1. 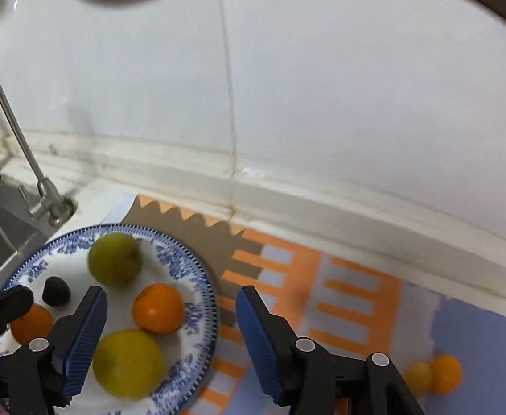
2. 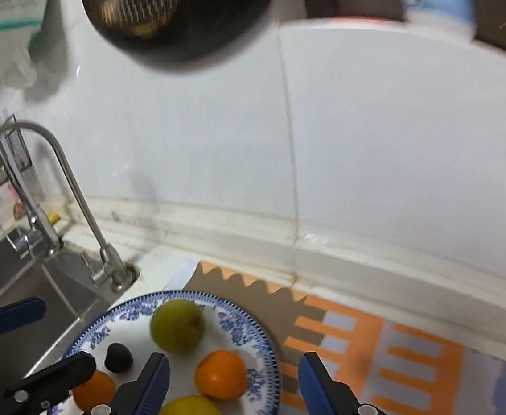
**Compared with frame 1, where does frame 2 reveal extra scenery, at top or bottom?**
top

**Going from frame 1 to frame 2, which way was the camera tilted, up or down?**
up

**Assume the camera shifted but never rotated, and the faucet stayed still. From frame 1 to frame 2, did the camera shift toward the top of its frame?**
yes

